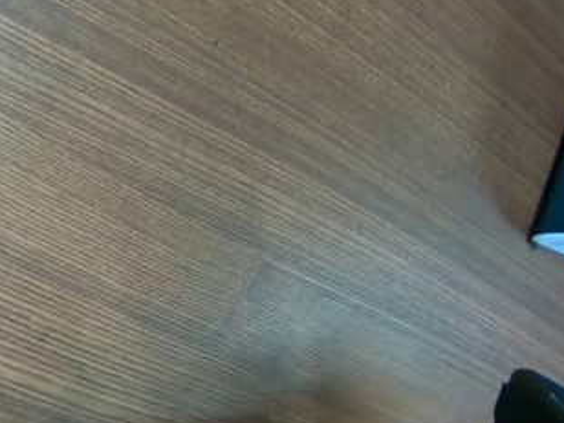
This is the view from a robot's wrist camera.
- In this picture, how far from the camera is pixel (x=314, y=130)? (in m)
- Close to 0.294 metres.
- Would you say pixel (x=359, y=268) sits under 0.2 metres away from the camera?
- no
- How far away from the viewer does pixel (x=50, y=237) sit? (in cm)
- Close to 23.9 centimetres.
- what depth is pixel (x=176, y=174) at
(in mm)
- The camera is 262 millimetres from pixel (x=176, y=174).
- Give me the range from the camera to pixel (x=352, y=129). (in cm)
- It's 30.4 centimetres away.
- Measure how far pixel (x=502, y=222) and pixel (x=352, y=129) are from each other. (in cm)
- It comes to 11.8 centimetres.
